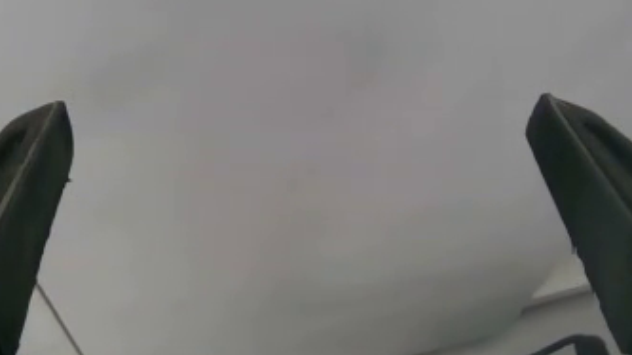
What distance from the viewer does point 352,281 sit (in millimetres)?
415

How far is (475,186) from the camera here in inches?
14.07

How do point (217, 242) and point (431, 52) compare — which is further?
point (217, 242)

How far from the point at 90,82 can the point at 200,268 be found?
0.513ft

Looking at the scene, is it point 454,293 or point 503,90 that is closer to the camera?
point 503,90

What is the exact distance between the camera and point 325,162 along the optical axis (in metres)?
0.285

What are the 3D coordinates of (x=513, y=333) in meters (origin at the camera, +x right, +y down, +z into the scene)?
(0.227, 0.180, 0.753)

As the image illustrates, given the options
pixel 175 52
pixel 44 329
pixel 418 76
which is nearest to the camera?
pixel 175 52

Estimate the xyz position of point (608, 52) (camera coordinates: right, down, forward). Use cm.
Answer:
(13.0, -5.6, 28.7)

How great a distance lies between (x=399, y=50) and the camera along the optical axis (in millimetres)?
237

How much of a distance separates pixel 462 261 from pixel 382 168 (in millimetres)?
167

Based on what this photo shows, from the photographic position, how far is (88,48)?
0.188m

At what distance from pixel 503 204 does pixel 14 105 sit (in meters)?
0.288

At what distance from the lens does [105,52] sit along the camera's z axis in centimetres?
19.1

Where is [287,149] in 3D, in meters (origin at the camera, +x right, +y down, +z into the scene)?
(-0.013, -0.012, 0.266)

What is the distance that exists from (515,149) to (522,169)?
3.0cm

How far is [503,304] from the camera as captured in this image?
0.569 metres

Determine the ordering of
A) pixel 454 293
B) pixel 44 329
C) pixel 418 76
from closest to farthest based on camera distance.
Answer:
pixel 418 76
pixel 44 329
pixel 454 293

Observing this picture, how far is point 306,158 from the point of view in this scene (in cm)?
27.8

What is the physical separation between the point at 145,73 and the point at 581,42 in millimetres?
186

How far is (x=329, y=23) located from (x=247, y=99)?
43mm

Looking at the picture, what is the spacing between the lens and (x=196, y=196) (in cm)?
27.4
